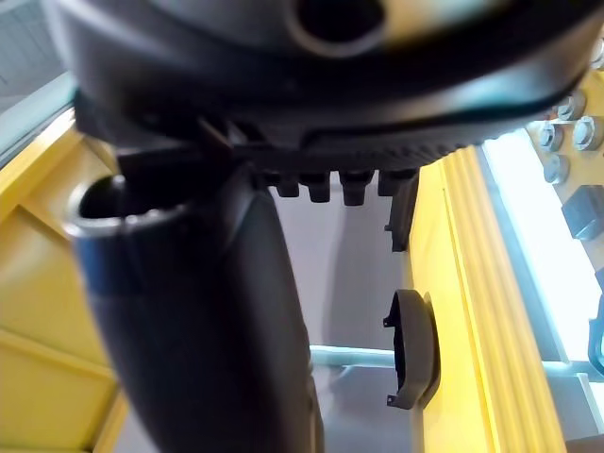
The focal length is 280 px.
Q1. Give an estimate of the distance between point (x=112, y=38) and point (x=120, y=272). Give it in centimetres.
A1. 3.9

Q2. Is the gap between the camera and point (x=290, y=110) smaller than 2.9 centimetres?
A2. No

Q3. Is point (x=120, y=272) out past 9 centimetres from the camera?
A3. No

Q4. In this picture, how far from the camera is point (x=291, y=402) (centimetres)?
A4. 7.0

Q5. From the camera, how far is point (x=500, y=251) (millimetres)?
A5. 237

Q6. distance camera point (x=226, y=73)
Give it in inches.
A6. 1.9

